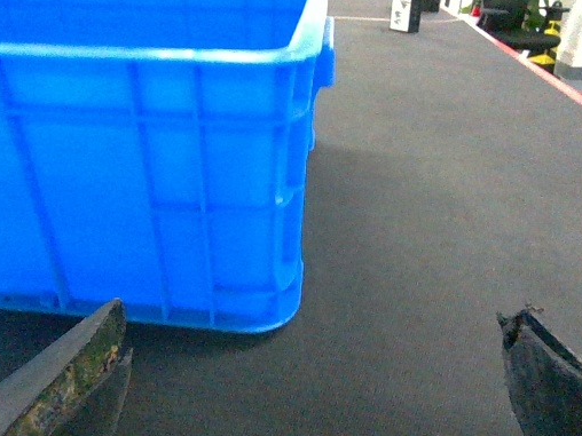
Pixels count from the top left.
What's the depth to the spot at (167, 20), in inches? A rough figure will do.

~19 inches.

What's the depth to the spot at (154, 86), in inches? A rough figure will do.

~8 inches.

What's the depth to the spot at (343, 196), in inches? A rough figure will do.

~17 inches.

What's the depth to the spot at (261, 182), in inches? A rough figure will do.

~9 inches.

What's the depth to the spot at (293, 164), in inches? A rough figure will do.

~9 inches.

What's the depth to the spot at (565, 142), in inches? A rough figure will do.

~23 inches.

